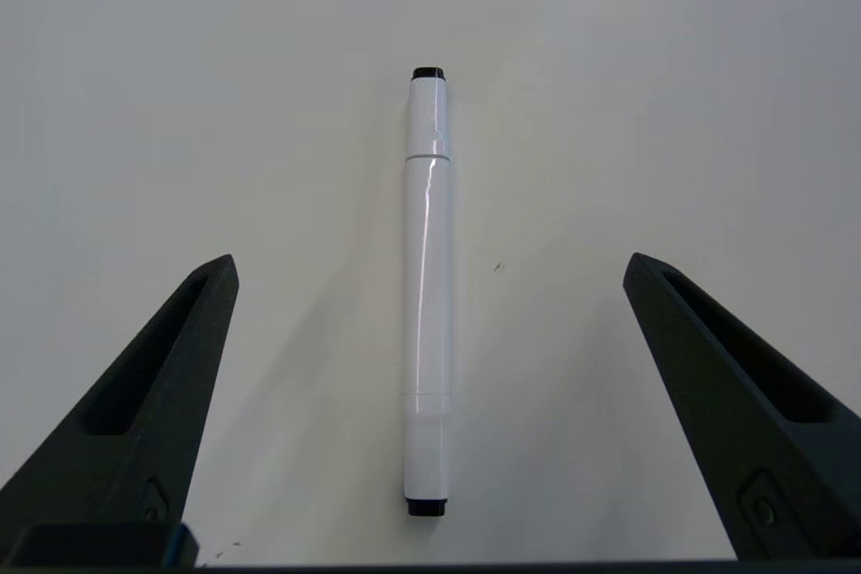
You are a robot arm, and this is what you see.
Question: Do you know how wide the marker located at x=428, y=154 is?
Answer: 15 millimeters.

Question: Figure out the length of the marker located at x=428, y=154.
A: 153 millimeters
B: 306 millimeters
Answer: A

